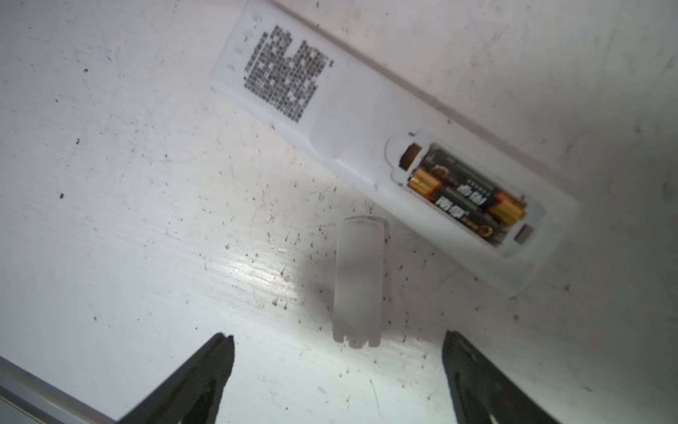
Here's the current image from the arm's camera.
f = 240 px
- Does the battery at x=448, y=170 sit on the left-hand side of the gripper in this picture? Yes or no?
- No
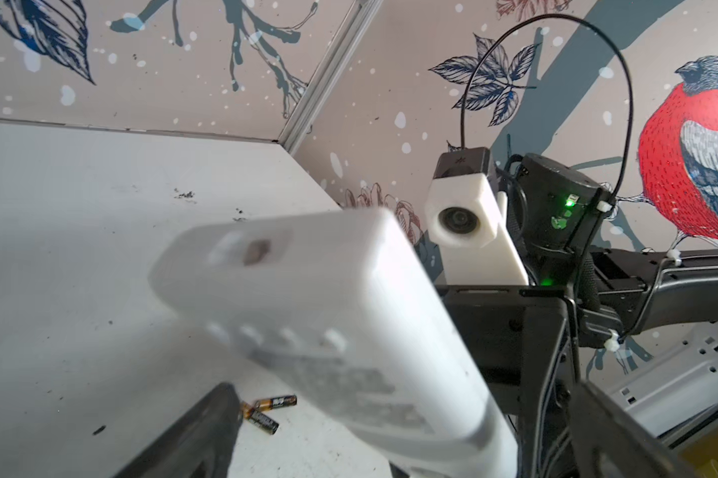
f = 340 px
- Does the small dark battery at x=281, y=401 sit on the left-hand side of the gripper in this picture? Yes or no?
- Yes
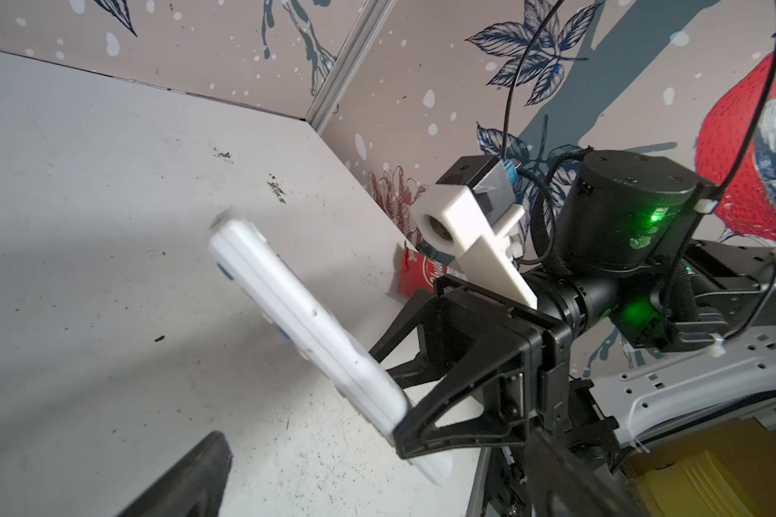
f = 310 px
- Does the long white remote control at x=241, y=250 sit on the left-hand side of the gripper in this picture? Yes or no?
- Yes
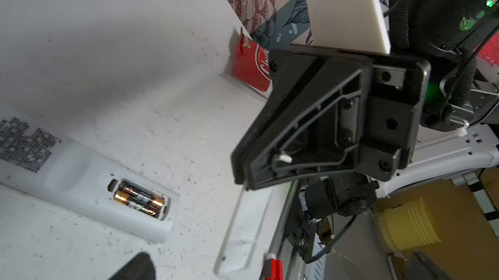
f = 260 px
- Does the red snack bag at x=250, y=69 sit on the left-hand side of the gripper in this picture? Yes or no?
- Yes
